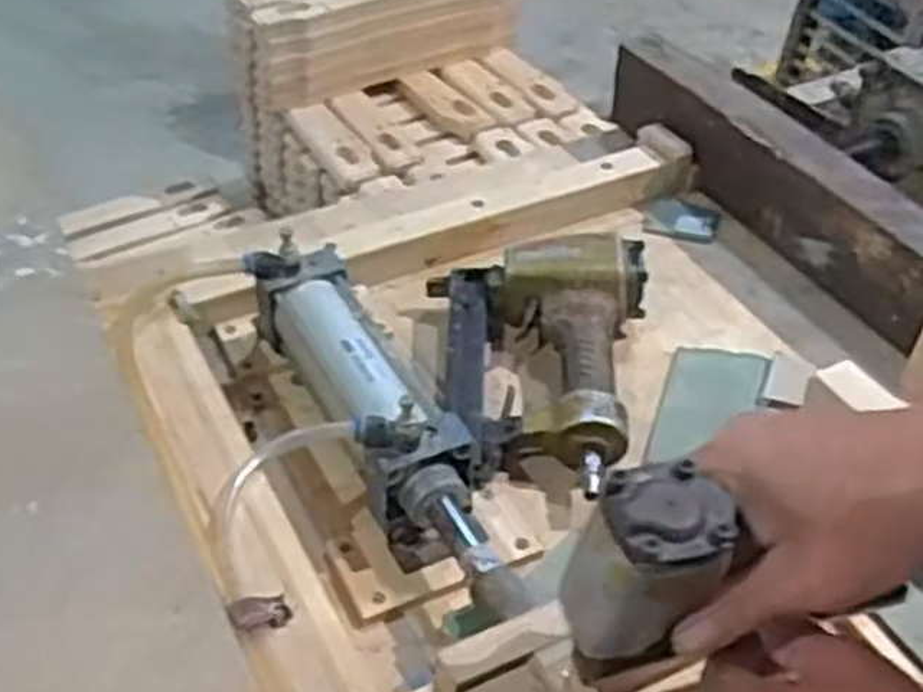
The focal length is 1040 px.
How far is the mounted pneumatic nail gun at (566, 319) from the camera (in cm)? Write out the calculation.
Edge pixels: (588, 233), (588, 499)
Real size ≈ 18.9 cm
Size in pixels = 499 - 233 = 266 px
Depth = focal length · real size / size in pixels = 1040 · 18.9 / 266 = 73.9 cm
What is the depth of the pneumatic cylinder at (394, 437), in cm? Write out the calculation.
Edge pixels: (280, 241), (508, 619)
Real size ≈ 28.1 cm
Size in pixels = √((508 - 280)² + (619 - 241)²) = 441 px
Depth = focal length · real size / size in pixels = 1040 · 28.1 / 441 = 66.3 cm
